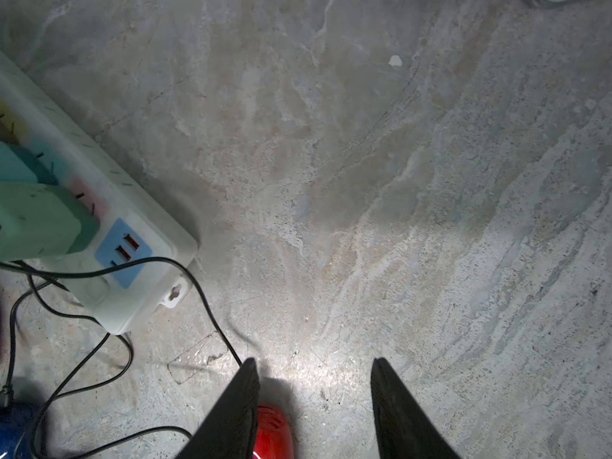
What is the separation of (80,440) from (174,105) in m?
0.272

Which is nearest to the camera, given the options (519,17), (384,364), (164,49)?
(384,364)

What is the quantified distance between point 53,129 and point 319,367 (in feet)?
0.813

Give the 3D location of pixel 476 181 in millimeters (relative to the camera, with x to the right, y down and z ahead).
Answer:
(114, -30, 171)

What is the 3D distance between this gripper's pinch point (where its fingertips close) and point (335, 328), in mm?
97

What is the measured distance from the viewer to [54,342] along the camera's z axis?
22.2cm

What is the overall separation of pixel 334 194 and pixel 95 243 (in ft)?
0.559

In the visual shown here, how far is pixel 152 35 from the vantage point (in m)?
0.202

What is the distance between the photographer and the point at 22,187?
155 millimetres

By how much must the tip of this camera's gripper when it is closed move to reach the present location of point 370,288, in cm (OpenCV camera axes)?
(4.4, -1.0, 8.9)

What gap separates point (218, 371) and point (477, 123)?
0.252 meters

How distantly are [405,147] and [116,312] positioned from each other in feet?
0.748

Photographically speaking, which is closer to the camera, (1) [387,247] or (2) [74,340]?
(1) [387,247]

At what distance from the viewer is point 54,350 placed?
22.3cm

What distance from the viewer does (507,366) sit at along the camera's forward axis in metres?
0.173

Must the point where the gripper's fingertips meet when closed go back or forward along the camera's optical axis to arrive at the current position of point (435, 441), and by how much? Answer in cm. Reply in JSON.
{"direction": "back", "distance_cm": 3.6}

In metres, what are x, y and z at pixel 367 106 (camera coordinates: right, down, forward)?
(0.044, -0.081, 0.180)

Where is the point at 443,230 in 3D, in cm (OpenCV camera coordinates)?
(9.4, 0.1, 17.5)

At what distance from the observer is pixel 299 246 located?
7.51 inches

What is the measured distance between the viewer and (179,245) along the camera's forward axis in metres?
0.181

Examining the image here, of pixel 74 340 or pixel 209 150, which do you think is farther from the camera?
pixel 74 340

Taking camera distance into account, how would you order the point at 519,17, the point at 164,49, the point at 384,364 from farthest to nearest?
1. the point at 164,49
2. the point at 519,17
3. the point at 384,364

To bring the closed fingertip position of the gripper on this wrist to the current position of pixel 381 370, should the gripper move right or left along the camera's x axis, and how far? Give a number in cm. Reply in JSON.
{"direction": "right", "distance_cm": 2.3}

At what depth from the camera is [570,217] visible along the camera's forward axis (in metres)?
0.163

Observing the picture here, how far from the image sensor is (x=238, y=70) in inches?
7.58

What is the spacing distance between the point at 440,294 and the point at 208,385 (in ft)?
0.613

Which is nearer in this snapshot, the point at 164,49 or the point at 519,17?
the point at 519,17
